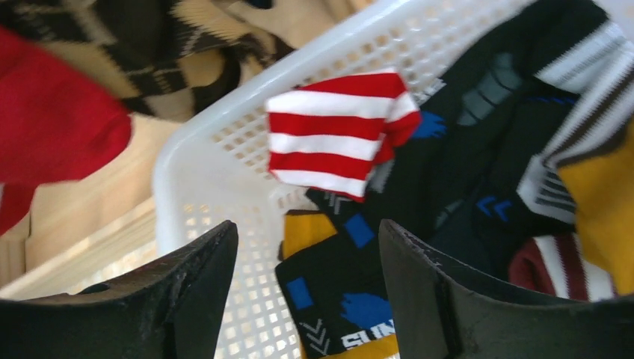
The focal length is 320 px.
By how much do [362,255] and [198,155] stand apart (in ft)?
0.474

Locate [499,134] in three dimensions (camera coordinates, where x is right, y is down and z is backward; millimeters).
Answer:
(126, -32, -223)

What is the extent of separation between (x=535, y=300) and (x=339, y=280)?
19.3 centimetres

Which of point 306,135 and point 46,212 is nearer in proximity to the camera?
point 306,135

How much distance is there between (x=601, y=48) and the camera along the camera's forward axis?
0.193 m

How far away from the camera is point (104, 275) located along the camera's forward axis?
0.389 m

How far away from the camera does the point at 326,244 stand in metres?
0.259

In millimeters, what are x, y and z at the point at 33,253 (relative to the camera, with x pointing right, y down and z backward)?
(-394, 100, -443)

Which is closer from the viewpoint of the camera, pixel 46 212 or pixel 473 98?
pixel 473 98

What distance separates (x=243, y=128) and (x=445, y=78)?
0.150 metres

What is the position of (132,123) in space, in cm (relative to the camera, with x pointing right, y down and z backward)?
(-11.3, -3.6, -19.7)

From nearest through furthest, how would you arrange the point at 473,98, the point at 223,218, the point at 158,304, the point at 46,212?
the point at 158,304
the point at 473,98
the point at 223,218
the point at 46,212

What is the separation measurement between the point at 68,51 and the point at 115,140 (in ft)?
0.177

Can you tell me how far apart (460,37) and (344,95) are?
9.2 cm

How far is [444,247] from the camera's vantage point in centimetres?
22.0

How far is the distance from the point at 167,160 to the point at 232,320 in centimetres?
12.4

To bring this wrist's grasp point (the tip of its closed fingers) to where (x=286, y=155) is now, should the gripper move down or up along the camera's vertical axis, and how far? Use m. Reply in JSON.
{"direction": "up", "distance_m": 0.039}

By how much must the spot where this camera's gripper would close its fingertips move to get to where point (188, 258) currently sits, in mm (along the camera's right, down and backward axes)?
(-34, 2, 55)

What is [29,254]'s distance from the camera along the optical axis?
1.459 ft

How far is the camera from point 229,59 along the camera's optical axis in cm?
23.9

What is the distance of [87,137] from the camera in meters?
0.184

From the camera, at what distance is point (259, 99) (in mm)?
224

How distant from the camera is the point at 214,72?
234mm

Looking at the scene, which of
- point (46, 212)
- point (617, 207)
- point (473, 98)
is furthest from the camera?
point (46, 212)

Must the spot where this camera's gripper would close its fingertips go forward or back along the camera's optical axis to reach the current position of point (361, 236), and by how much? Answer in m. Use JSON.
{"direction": "forward", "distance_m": 0.088}

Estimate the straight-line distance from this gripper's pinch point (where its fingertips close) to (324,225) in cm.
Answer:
12.2

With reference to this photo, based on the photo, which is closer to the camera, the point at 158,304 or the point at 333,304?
the point at 158,304
